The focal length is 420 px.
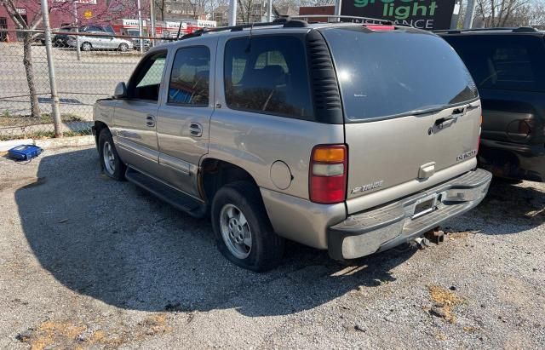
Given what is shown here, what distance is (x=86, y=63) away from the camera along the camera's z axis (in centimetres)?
1556

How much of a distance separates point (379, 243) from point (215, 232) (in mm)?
1555

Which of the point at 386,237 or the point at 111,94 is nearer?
the point at 386,237

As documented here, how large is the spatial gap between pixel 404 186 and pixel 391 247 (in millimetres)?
472

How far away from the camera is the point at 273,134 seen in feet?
9.58

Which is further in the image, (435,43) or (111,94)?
(111,94)

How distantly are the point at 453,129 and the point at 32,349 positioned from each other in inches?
134

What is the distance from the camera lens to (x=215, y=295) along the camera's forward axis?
3.22 m

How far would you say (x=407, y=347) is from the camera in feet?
8.79

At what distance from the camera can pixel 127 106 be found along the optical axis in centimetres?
495

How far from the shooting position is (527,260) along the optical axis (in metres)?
3.82

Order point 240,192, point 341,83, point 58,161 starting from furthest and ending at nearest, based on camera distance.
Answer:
point 58,161
point 240,192
point 341,83

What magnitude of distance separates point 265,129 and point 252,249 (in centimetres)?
102

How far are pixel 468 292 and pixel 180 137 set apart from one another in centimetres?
280

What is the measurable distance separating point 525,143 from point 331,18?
8.21ft

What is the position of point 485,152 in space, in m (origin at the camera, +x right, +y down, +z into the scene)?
(2.44, -0.25, 4.76)

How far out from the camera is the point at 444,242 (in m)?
4.12

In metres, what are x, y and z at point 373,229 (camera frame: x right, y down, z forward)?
(0.67, 0.36, 2.75)

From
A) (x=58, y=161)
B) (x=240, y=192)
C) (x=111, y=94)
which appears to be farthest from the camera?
(x=111, y=94)

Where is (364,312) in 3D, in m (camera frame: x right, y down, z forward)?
(0.67, 1.00, 3.04)

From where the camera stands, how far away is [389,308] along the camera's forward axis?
308cm

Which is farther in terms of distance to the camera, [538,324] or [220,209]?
[220,209]

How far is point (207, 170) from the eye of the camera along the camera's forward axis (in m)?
3.76
